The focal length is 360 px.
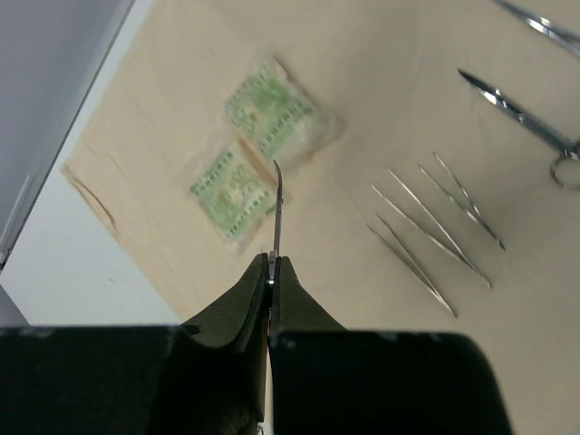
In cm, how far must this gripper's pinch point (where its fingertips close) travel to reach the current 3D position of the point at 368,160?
21.8

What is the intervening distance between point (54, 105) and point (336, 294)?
481mm

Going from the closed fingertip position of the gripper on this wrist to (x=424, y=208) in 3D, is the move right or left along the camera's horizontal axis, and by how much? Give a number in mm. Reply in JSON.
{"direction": "right", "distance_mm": 128}

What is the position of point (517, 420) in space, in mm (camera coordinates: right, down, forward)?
(199, 172, 305)

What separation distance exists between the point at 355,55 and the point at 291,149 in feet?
0.35

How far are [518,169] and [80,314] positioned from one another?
58.2cm

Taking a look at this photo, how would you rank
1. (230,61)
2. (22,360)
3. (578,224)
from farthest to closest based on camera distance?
(230,61), (578,224), (22,360)

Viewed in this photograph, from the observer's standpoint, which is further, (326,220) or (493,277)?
(326,220)

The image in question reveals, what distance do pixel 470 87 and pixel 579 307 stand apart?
0.654 ft

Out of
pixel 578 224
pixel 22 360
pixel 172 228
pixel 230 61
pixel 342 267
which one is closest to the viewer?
pixel 22 360

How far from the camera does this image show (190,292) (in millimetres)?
435

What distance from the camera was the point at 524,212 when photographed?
0.29 meters

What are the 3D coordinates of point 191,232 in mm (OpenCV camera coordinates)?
(-115, 13, 426)

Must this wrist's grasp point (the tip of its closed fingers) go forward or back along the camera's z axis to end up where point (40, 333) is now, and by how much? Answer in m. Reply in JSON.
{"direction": "back", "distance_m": 0.116}

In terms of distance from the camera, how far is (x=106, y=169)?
476 mm

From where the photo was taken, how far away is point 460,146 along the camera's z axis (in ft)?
1.00

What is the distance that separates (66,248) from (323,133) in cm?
42.8

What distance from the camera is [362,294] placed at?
0.35 meters

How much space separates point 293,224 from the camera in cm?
37.3

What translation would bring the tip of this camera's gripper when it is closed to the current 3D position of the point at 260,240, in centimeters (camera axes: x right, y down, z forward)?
(-2.5, 0.4, 24.2)

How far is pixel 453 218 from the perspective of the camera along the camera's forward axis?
0.31 metres

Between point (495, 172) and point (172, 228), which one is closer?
point (495, 172)

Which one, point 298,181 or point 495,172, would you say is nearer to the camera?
point 495,172

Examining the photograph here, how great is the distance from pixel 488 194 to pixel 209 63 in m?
0.32

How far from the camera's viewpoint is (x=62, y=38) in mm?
456

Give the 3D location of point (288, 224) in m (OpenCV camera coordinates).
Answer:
(0.001, 0.003, 0.375)

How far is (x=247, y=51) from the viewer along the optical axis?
378 mm
